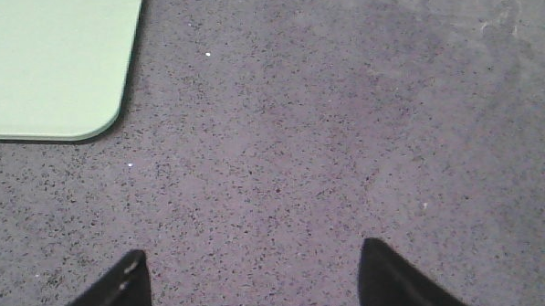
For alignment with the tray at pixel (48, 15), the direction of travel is left.
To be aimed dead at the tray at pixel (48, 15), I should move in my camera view up.
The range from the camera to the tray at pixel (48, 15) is 45.4 cm.
